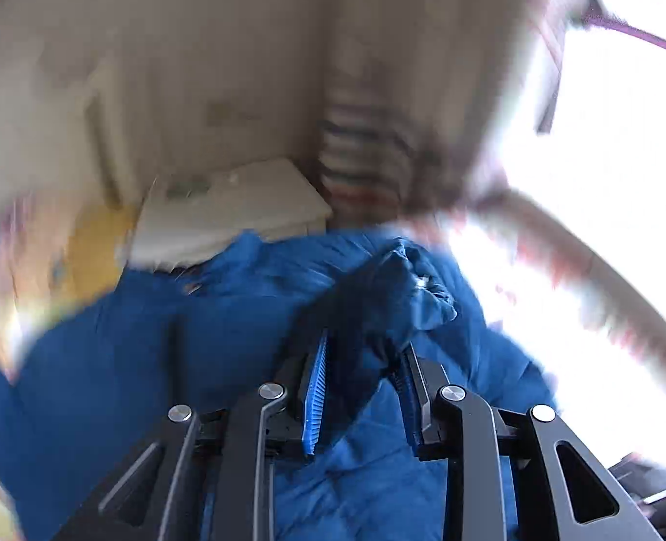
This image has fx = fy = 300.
Which sits closer to the camera, pixel x=354, y=508 or pixel x=397, y=355, in this frame?
pixel x=397, y=355

depth of pixel x=183, y=324
Give it in centimeters. No need to be exact.
22

Ranking pixel x=125, y=144 and pixel x=187, y=414 by distance from the camera, which comes out farther?
pixel x=125, y=144

how far apart pixel x=397, y=355 and pixel x=392, y=78
Give it in centimeters. No need to be exact.
73

